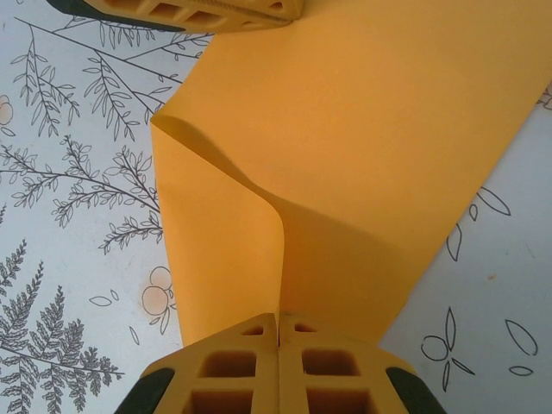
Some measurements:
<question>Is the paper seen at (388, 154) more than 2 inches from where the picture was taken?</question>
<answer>Yes</answer>
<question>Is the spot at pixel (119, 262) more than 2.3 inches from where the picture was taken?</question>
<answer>Yes</answer>
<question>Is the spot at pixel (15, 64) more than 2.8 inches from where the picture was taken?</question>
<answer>Yes</answer>
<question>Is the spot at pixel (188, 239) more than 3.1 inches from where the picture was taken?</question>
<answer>Yes</answer>
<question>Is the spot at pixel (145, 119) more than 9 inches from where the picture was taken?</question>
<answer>No</answer>
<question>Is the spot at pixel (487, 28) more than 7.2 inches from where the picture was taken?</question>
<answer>No</answer>
